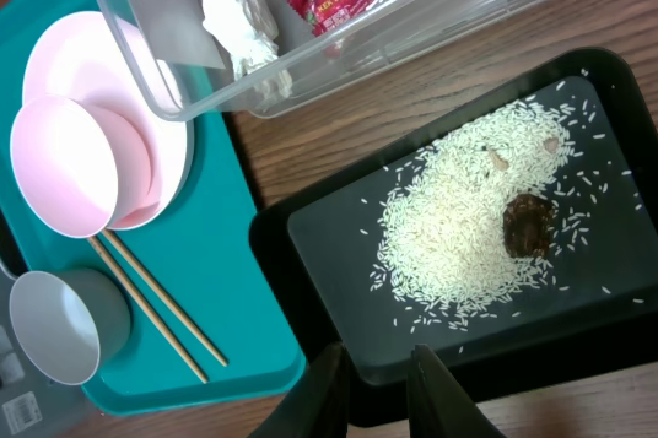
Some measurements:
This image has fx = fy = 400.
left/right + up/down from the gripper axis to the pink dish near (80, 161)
In gripper coordinates, pointing the fingers straight at the pink dish near (80, 161) calls for a shift of 28.3 centimetres left and 3.5 centimetres down.
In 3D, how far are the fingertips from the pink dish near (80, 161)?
The fingertips are 40.7 centimetres from the pink dish near (80, 161).
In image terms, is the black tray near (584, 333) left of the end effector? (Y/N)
N
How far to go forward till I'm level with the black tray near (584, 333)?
Roughly 14.9 centimetres ahead of the tips.
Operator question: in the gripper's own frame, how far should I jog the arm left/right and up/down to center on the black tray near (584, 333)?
The in-plane displacement from the gripper axis to the black tray near (584, 333) amounts to 14.6 centimetres right and 11.7 centimetres down.
